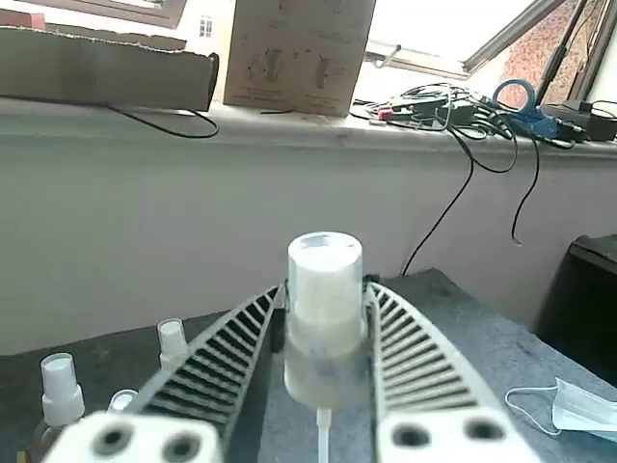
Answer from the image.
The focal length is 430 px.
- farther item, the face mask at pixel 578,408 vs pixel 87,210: the face mask at pixel 578,408
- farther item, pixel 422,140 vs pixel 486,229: pixel 486,229
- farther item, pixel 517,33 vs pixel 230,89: pixel 517,33
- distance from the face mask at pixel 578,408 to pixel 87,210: 590 millimetres
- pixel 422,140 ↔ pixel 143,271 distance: 417 millimetres
